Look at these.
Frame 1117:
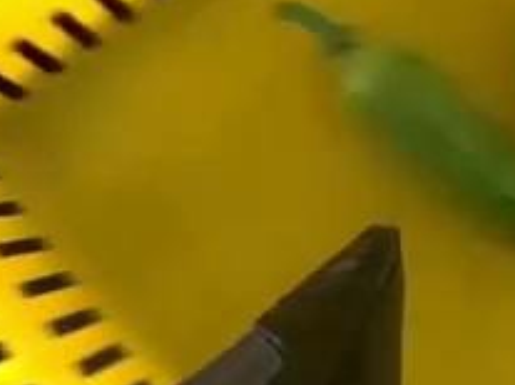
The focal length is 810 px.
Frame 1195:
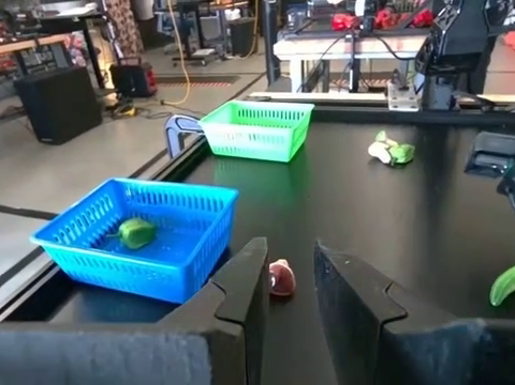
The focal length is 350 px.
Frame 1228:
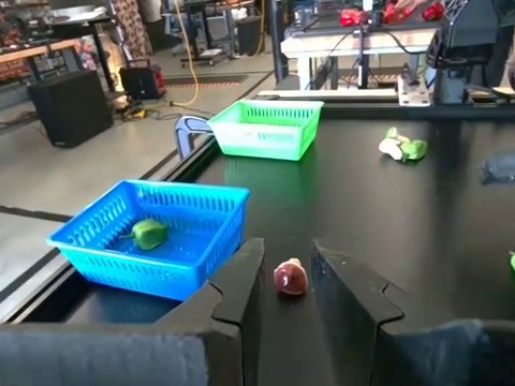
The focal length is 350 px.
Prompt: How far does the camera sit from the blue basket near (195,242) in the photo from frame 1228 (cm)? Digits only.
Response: 35.8

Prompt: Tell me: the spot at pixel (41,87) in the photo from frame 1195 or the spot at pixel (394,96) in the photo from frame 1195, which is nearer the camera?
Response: spot at pixel (394,96) in the photo from frame 1195

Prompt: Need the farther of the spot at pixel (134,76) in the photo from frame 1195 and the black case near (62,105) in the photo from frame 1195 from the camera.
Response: spot at pixel (134,76) in the photo from frame 1195

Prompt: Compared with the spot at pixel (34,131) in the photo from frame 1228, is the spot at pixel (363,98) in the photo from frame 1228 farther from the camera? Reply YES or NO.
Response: NO

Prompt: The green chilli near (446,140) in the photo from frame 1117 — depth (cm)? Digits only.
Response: 12.9

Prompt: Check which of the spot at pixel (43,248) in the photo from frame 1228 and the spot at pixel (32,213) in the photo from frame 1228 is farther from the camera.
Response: spot at pixel (32,213) in the photo from frame 1228

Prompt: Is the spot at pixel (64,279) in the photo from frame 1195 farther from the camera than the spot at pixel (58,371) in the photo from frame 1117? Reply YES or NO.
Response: YES

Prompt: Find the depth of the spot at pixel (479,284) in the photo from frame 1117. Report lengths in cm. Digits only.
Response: 13.3

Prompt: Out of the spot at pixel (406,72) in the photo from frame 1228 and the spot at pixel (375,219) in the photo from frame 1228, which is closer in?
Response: spot at pixel (375,219) in the photo from frame 1228

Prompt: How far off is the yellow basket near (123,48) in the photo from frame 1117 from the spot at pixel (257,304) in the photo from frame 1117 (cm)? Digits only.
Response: 5.0

